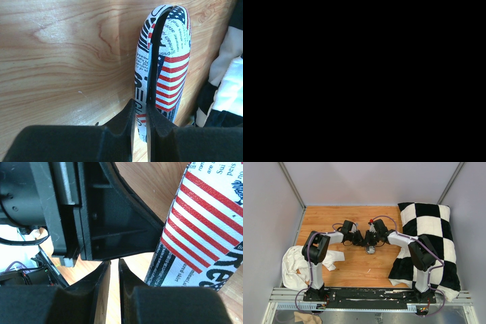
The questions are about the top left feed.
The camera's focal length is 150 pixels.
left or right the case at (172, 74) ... right
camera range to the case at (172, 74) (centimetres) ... 10.5
